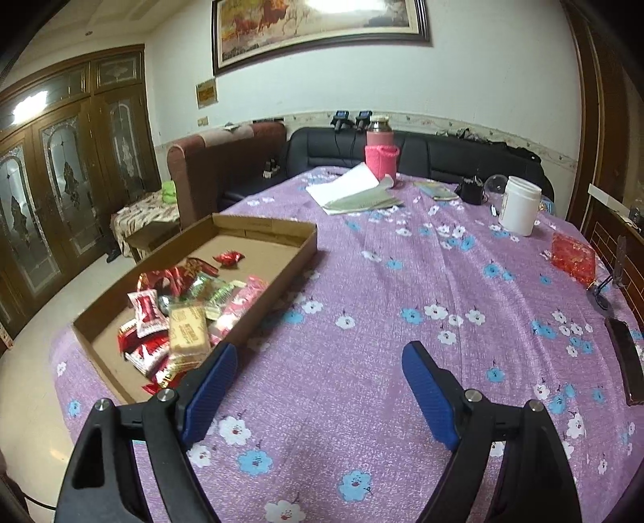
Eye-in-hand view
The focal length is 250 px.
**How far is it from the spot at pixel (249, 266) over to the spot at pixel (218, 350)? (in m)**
0.230 meters.

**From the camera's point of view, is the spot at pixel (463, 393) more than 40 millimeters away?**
Yes.

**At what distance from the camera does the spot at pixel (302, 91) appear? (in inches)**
60.0 inches.

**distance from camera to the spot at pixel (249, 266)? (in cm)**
32.2 centimeters.

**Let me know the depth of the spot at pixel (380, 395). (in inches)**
6.9 inches.

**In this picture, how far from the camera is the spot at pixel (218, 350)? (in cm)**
10.2 centimeters.

